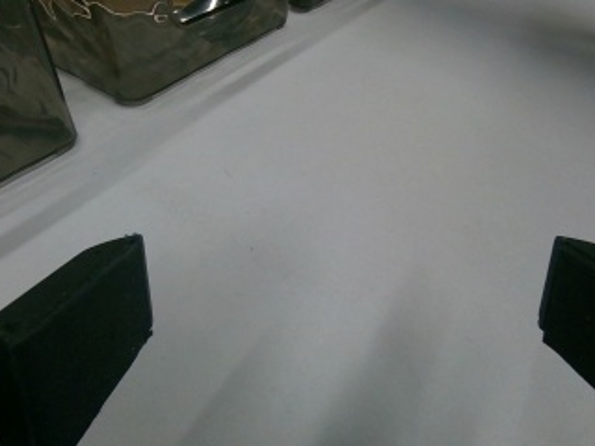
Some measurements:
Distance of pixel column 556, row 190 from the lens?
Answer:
21.3 centimeters
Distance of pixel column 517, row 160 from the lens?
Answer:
22.6 centimeters
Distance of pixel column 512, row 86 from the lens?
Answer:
28.2 centimeters
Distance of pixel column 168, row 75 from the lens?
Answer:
21.9 centimeters
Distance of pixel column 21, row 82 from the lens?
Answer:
15.5 centimeters
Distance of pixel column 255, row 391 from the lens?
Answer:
12.8 centimeters
